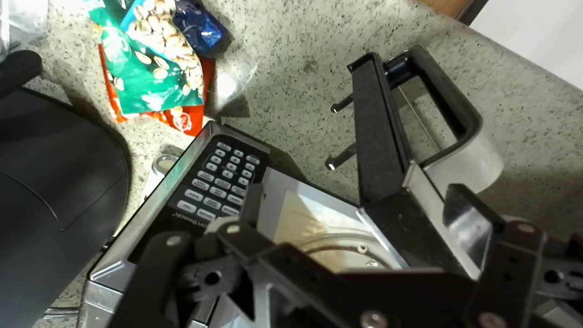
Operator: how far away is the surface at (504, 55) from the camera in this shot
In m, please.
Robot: roughly 0.380 m
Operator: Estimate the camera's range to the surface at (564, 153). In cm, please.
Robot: roughly 43.3 cm
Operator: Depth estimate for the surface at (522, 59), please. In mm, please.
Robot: roughly 383 mm
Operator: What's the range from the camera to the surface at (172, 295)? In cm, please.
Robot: roughly 8.6 cm
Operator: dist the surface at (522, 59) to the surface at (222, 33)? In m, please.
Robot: roughly 0.346 m
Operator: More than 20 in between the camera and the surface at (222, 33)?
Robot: nope
